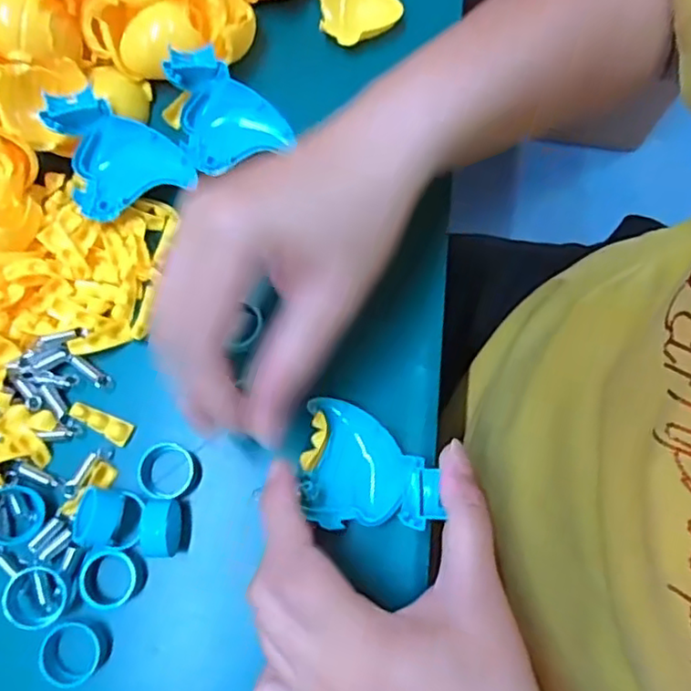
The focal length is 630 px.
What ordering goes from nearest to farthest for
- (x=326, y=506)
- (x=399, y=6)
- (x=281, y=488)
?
(x=281, y=488) → (x=326, y=506) → (x=399, y=6)

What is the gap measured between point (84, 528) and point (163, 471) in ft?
0.14

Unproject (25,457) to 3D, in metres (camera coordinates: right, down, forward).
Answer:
(-0.151, 0.053, 0.296)

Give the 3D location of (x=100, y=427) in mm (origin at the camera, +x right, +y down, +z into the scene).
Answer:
(-118, 39, 303)

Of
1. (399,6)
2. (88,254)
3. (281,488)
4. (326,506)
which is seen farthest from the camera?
(399,6)

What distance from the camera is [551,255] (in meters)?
0.52

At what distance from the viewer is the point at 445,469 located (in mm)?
271

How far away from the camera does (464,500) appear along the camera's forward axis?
0.26m

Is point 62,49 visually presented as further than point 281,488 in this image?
Yes

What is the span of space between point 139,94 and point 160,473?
20.3cm

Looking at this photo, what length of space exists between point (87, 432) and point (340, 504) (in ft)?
0.42

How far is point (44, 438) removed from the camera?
298 mm

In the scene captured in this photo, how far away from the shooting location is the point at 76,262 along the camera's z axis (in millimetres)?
308

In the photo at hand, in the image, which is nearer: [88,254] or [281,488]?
[281,488]

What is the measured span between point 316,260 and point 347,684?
155mm

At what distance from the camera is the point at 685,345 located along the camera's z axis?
0.766 ft

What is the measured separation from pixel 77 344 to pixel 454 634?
213 millimetres

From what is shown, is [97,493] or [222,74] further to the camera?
[222,74]

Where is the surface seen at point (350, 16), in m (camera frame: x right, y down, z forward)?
(0.003, -0.183, 0.350)

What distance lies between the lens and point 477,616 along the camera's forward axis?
0.784ft

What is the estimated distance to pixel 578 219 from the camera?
1.00 meters

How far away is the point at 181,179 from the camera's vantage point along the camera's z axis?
31.7 cm

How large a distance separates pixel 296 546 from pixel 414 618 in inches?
2.07
